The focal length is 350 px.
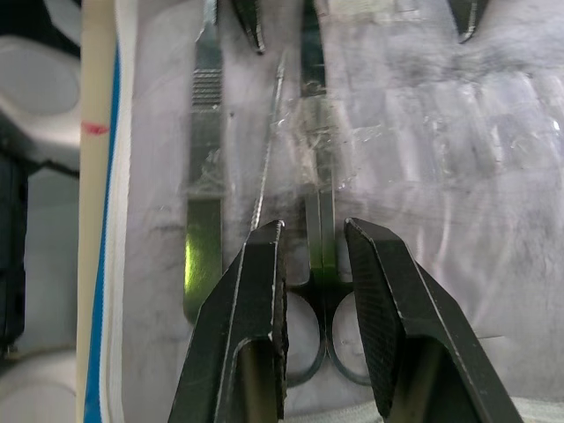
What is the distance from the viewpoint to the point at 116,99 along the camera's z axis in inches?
4.88

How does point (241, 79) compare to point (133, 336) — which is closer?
point (133, 336)

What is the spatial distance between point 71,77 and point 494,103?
1.032 ft

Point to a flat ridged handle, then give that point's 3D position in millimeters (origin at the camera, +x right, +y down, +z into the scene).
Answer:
(204, 159), at (-25, -15, 113)

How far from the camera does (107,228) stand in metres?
0.104

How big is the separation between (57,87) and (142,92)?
0.214 metres

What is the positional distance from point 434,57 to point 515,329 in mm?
92

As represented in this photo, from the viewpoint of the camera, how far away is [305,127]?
0.379ft

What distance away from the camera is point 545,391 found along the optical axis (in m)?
0.093

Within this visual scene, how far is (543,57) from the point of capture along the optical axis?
0.121 metres

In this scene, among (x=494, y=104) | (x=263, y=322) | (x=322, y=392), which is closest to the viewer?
(x=263, y=322)

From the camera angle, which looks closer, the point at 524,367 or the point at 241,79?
the point at 524,367

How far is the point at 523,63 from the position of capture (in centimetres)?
12.1

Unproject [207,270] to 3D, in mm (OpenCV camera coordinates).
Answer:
(-22, 19, 103)

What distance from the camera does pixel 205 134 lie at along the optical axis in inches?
4.56

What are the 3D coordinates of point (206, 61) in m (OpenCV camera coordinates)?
(-0.027, -0.052, 0.124)

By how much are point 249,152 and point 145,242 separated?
43 mm

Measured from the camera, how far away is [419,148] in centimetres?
11.3
